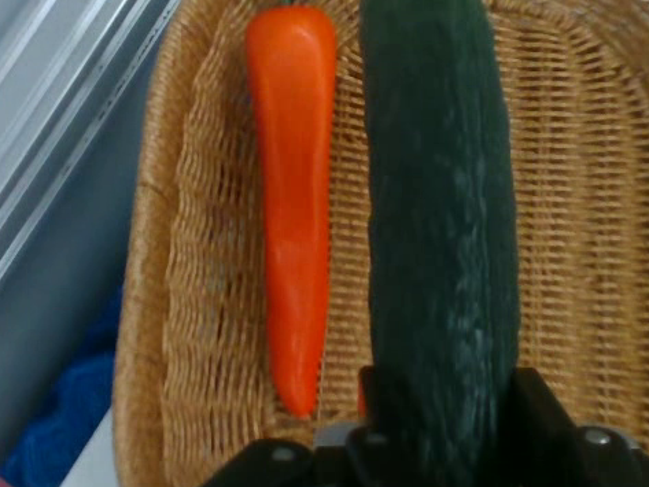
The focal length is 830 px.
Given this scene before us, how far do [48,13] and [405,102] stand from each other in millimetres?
348

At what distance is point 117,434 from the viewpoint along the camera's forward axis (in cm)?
30.2

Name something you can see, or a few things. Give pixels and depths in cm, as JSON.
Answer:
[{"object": "carrot", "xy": [292, 181], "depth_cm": 34.6}, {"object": "cucumber", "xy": [443, 209], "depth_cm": 16.1}]

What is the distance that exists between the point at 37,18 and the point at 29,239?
0.125 meters

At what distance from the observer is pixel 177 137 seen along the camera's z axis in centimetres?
35.0

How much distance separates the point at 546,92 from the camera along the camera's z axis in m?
0.390

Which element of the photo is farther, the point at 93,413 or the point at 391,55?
the point at 93,413

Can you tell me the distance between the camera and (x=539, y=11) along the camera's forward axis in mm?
399

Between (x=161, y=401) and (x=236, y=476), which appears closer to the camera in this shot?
(x=236, y=476)

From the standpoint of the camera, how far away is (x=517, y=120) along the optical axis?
1.278ft

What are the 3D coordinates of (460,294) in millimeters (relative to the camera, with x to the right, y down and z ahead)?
(26, 10, 159)

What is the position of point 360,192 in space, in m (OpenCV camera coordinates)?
(0.017, -0.024, 0.386)

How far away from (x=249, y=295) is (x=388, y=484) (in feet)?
0.824

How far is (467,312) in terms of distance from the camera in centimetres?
15.9

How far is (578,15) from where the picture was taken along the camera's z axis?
0.395m

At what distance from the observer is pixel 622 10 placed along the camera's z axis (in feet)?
1.269

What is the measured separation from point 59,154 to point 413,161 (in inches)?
13.90
